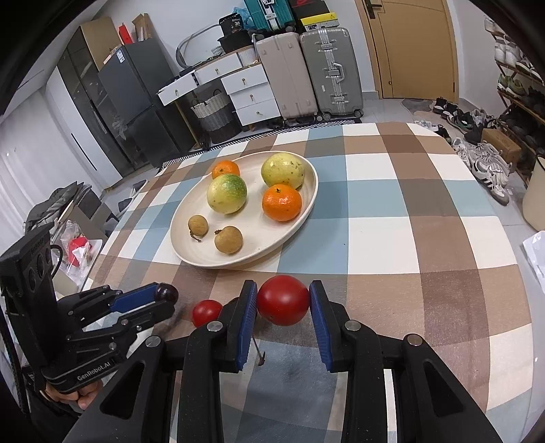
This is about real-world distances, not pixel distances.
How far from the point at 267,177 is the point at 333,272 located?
0.151 metres

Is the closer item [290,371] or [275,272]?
[290,371]

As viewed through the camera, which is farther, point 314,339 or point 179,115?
point 179,115

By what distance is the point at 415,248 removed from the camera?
0.193m

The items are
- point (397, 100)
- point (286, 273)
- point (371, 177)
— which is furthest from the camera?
point (397, 100)

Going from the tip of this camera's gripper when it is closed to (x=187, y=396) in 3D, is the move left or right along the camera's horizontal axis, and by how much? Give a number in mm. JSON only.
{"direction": "left", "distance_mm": 28}

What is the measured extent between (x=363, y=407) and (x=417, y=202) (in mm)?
259

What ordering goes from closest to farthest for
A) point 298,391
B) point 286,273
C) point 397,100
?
point 298,391 < point 286,273 < point 397,100

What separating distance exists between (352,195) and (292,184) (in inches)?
3.22

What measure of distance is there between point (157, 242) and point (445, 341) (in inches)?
17.29

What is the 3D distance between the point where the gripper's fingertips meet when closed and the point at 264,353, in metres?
0.088

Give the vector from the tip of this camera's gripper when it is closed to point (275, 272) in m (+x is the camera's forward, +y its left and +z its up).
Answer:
(0.099, 0.008, -0.004)

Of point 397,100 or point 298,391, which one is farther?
point 397,100

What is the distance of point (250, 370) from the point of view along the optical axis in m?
0.166

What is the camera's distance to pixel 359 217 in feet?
0.792

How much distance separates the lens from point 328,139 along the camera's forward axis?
38.2cm

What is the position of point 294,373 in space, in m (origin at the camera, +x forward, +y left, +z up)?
(0.155, -0.011, -0.120)

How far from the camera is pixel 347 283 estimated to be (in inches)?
7.72

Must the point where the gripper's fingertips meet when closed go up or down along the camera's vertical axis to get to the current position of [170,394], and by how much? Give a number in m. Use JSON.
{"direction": "down", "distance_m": 0.021}

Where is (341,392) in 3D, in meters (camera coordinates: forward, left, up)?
(0.133, -0.049, -0.129)

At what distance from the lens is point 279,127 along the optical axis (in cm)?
179.6

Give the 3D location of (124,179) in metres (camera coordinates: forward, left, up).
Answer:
(2.735, 2.711, 0.964)

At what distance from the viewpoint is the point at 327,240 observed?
23.5 cm

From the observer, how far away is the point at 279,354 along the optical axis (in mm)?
170

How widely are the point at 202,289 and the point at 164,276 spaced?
0.087 meters

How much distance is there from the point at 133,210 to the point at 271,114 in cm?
172.4

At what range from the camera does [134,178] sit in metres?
2.505
